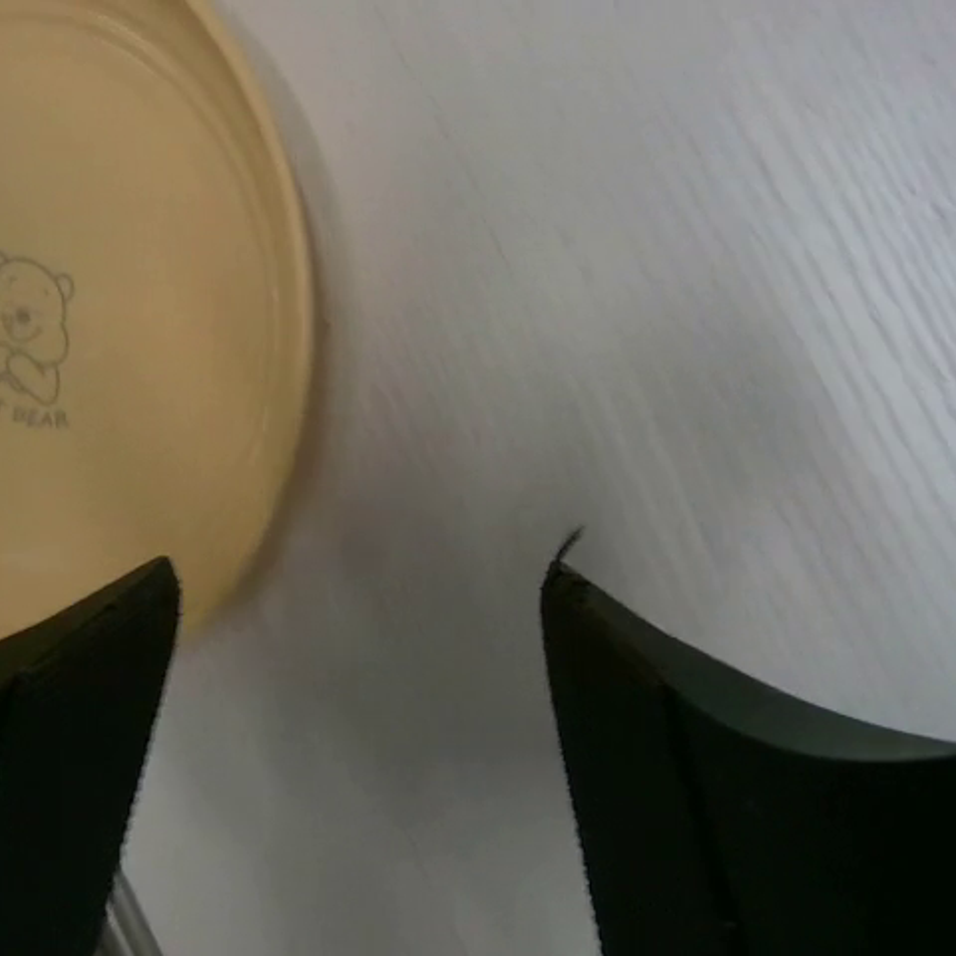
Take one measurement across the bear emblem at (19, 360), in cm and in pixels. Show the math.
Real span: about 4.1 cm
Opposite edges: (1, 412), (51, 271)
Apparent span = sqrt((51 - 1)^2 + (412 - 271)^2) = 150 px
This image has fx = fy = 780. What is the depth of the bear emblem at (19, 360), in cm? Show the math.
Depth = focal length * real span / apparent span = 780 * 4.1 / 150 = 21.3 cm
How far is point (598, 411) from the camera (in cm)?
16.4
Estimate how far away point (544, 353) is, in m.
0.166
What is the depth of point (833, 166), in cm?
14.4
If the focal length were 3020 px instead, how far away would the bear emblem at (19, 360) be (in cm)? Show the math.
Depth = focal length * real span / apparent span = 3020 * 4.1 / 150 = 82.5 cm
